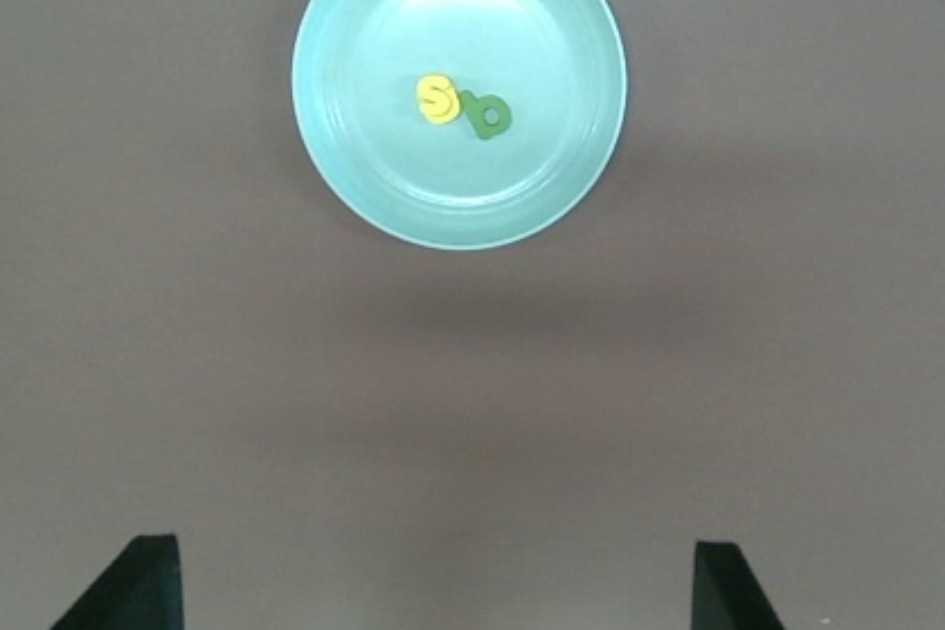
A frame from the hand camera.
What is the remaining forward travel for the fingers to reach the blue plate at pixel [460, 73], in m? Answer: ~0.388 metres
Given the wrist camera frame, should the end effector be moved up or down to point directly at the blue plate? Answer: up
